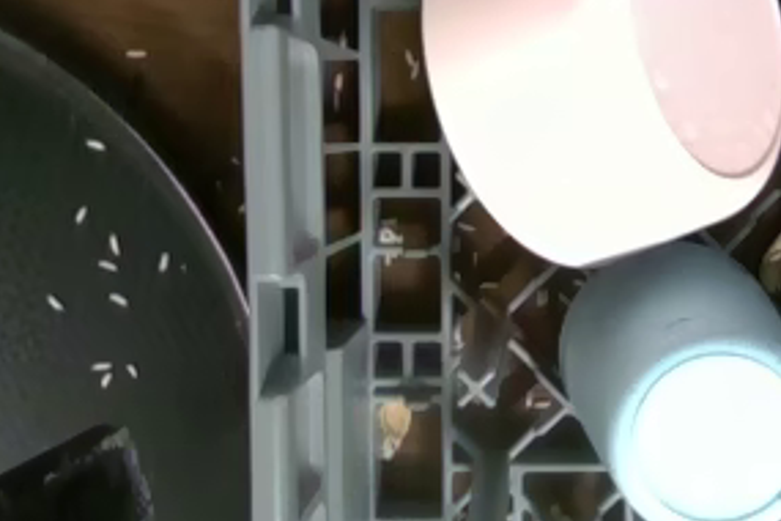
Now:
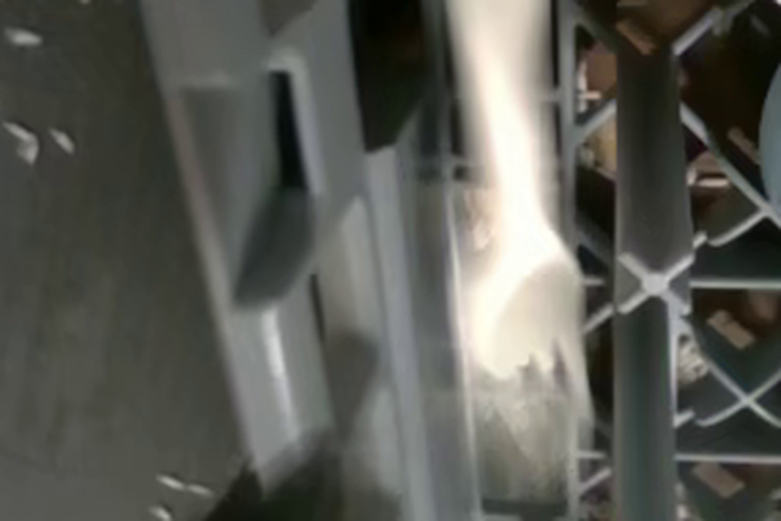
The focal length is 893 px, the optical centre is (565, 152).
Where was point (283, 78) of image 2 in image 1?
[294, 292]
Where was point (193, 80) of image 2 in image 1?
[261, 277]
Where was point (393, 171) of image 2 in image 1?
[344, 362]
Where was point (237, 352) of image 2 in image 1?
[257, 426]
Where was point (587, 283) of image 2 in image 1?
[466, 472]
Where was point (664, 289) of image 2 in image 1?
[478, 387]
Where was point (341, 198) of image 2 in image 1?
[316, 363]
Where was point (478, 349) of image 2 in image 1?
out of view
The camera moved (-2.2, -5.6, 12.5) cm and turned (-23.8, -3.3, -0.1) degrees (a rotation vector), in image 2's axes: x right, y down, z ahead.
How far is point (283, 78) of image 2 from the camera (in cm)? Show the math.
Match in image 1: (294, 292)
Lens distortion: small
With the camera's turn undone = (294, 292) rotated by (23.8, 3.3, 0.1) degrees = (345, -85)
Parallax in y = -85 - 78 = -163 px
Pixels from centre = -85 - 152 = -237 px
Depth = (focal length × move down - pixels from centre × move ahead) / parallax = (893 × (-5.6) - (-237) × 12.5) / (-163) = (-5000.8 - (-2962.5)) / (-163) = -2038.3 / (-163) = 12.5 cm
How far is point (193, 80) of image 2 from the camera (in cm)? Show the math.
Match in image 1: (261, 277)
Lens distortion: small
With the camera's turn undone = (261, 277) rotated by (23.8, 3.3, 0.1) degrees = (310, -101)
Parallax in y = -101 - 80 = -181 px
Pixels from centre = -101 - 152 = -253 px
Depth = (focal length × move down - pixels from centre × move ahead) / parallax = (893 × (-5.6) - (-253) × 12.5) / (-181) = (-5000.8 - (-3162.5)) / (-181) = -1838.3 / (-181) = 10.2 cm
